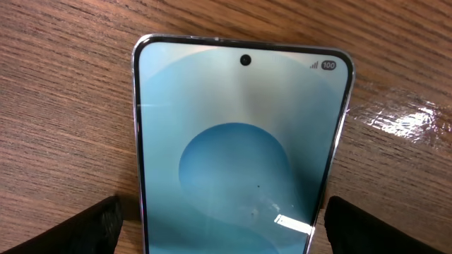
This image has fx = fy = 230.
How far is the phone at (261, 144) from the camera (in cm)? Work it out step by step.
Actual size ≈ 7.1 cm
Edges: (137, 144), (337, 144)
Size in the image = 337 − 137 = 200 px
Depth = focal length × actual size ÷ size in the image = 230 × 7.1 ÷ 200 = 8.2 cm
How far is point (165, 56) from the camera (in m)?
0.07
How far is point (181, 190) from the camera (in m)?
0.09
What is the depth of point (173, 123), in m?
0.08
